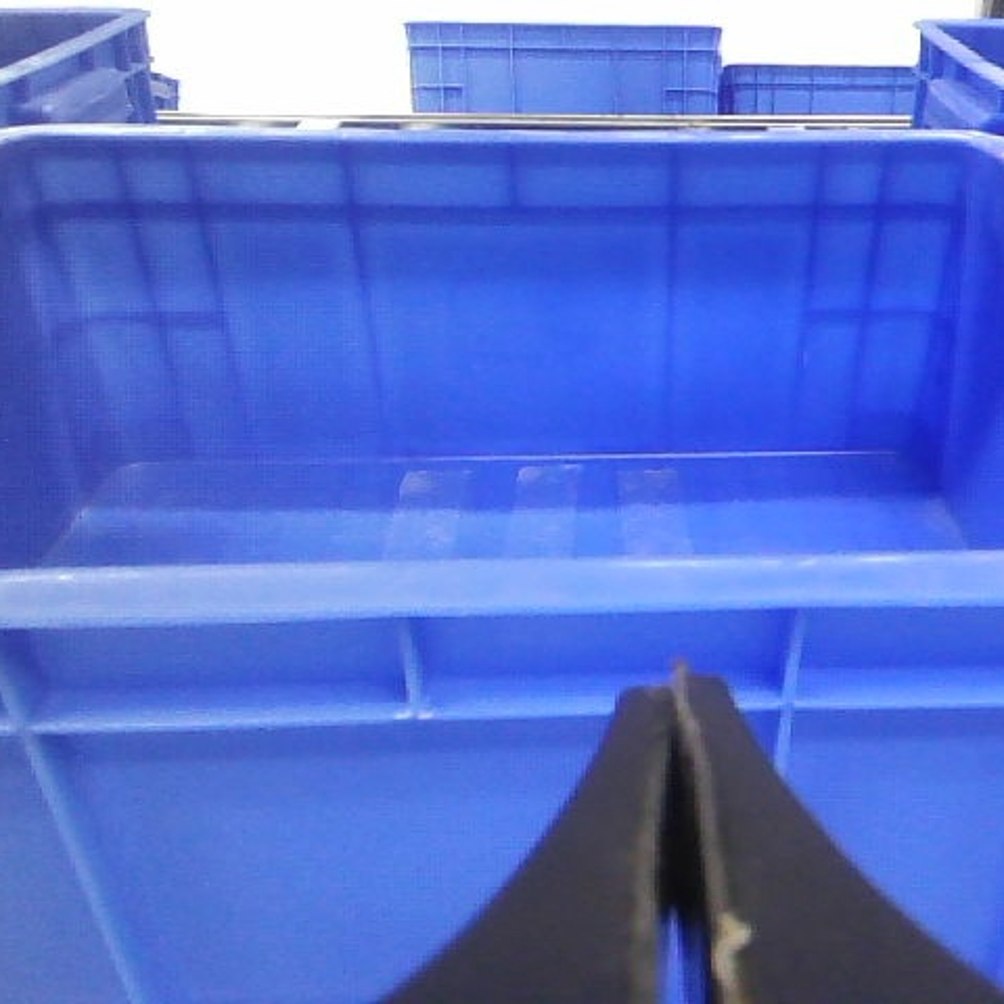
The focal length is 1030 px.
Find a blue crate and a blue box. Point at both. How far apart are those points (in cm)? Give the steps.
Blue crate: pixel (467, 67), depth ≈ 141.6 cm
Blue box: pixel (63, 63), depth ≈ 57.9 cm
Gap across the image ≈ 33.8 cm
Depth gap = 141.6 − 57.9 = 83.7 cm
Straight-line distance = √(gap across the image² + depth gap²) = √(33.8² + 83.7²) = 90.3 cm
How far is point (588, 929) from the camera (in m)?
0.069
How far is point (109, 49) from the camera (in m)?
0.640
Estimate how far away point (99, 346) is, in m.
0.471
